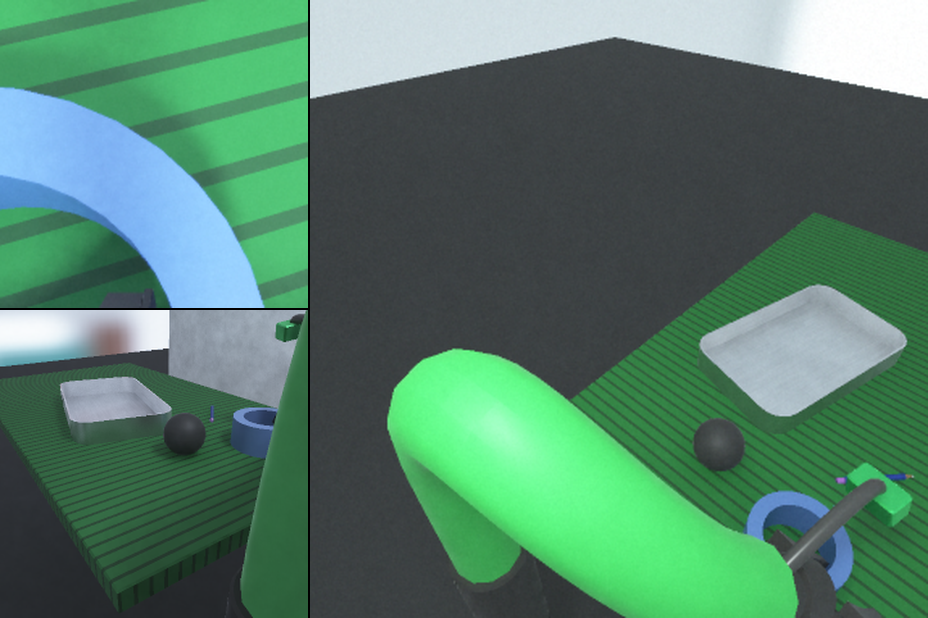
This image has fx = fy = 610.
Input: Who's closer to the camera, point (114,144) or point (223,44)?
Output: Point (114,144).
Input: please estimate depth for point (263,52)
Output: 175mm, roughly.
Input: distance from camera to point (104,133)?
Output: About 121mm.
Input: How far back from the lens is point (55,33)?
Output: Depth: 176mm.
